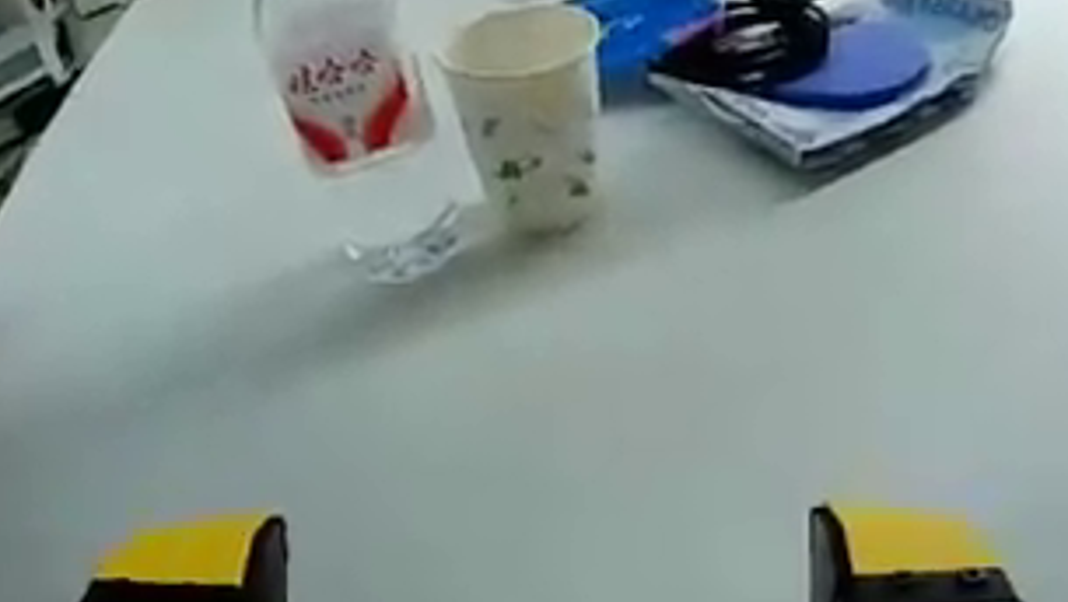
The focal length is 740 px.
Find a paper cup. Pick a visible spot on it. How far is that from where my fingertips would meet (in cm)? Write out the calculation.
Where the fingertips would meet: at (533, 479), depth ≈ 12.4 cm
Paper cup: at (505, 103), depth ≈ 27.9 cm
Ahead = object depth − fingertip depth = 27.9 − 12.4 = 15.5 cm
Right of the fingertips ≈ -1.3 cm
Down from the fingertips ≈ -8.5 cm
Distance = √(ahead² + right² + down²) = √(15.5² + (-1.3)² + (-8.5)²) = 17.7 cm
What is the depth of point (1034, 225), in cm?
25.9
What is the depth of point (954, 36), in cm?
38.4
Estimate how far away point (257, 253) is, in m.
0.348
